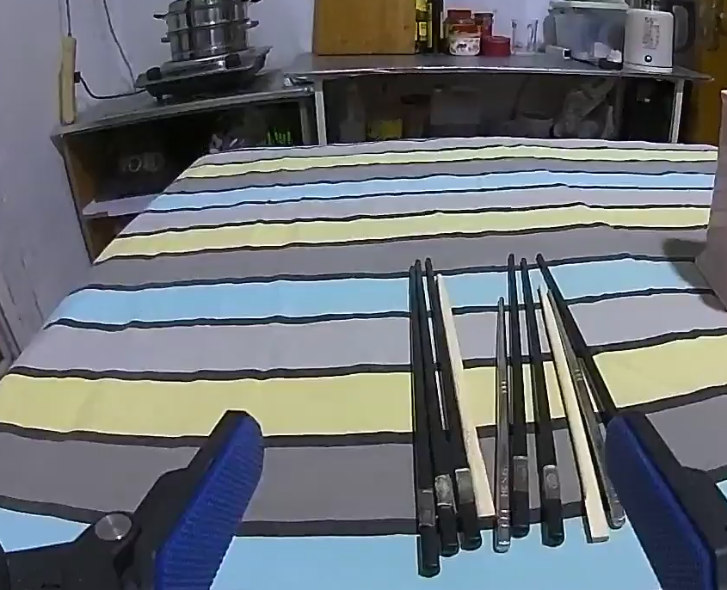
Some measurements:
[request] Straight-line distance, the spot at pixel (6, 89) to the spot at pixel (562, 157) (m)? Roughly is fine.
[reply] 1.2 m
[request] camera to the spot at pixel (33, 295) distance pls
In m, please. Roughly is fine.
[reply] 1.2 m
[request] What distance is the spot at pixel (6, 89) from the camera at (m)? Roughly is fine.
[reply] 1.0 m
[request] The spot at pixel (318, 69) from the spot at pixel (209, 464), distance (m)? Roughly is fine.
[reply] 1.3 m
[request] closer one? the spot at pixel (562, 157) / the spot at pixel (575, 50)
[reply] the spot at pixel (562, 157)
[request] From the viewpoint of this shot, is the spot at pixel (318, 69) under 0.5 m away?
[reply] no
